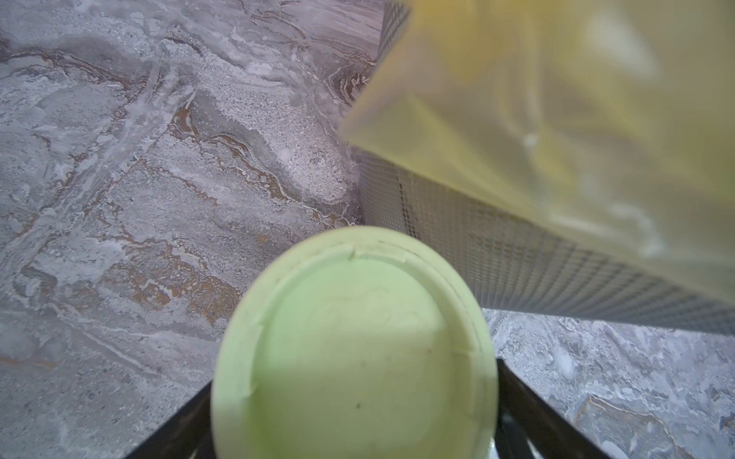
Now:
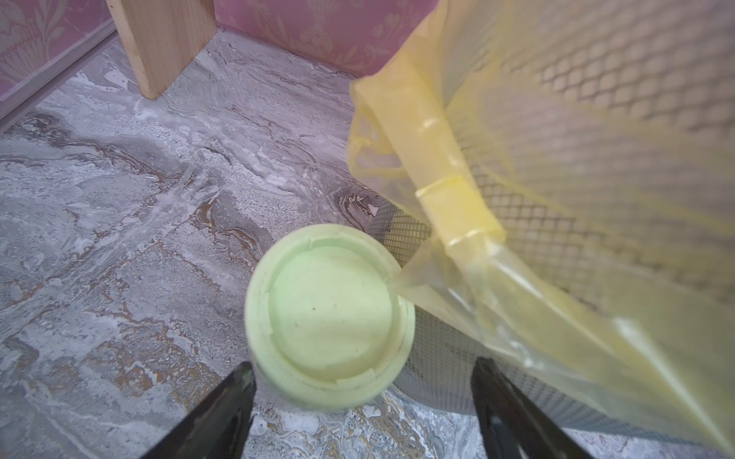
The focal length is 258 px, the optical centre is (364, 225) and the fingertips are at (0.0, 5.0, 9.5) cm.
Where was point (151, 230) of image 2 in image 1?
[129, 146]
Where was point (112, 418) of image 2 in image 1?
[140, 329]
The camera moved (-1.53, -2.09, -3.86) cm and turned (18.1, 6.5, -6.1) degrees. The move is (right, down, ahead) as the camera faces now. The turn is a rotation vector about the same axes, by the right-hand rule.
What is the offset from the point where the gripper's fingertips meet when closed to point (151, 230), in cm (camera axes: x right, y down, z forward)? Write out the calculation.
Match in image 1: (129, 146)
Lens distortion: small
Corrected for the turn = (129, 146) rotated by (-18.1, -6.5, 6.1) degrees = (93, 199)
Parallax in x = 93 − 151 = -58 px
Pixels from centre = 93 − 364 = -271 px
Depth = (focal length × move right − pixels from centre × move ahead) / parallax = (258 × (-1.53) − (-271) × (-3.86)) / (-58) = (-394.74 − 1046.06) / (-58) = -1440.8 / (-58) = 24.8 cm
Right of the camera = (x − centre x) × depth / focal length = (151 − 364) × 24.8 / 258 = -20.5 cm
Down from the camera = (y − centre y) × depth / focal length = (230 − 225) × 24.8 / 258 = 0.5 cm
Offset = (right, down, depth) − fingertips = (-20.5, 0.5, 24.8) − (0.0, 5.0, 9.5) = (-20.5, -4.5, 15.3) cm
Between the fingers? no
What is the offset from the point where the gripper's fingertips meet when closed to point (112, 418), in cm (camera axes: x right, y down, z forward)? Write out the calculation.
Match in image 1: (140, 329)
Lens distortion: small
Corrected for the turn = (140, 329) rotated by (-18.1, -6.5, 6.1) degrees = (6, 428)
Parallax in x = 6 − 112 = -106 px
Pixels from centre = 6 − 364 = -358 px
Depth = (focal length × move right − pixels from centre × move ahead) / parallax = (258 × (-1.53) − (-358) × (-3.86)) / (-106) = (-394.74 − 1381.88) / (-106) = -1776.62 / (-106) = 16.8 cm
Right of the camera ≈ -16.5 cm
Down from the camera ≈ 11.8 cm
Offset = (right, down, depth) − fingertips = (-16.5, 11.8, 16.8) − (0.0, 5.0, 9.5) = (-16.5, 6.8, 7.3) cm
Between the fingers? no
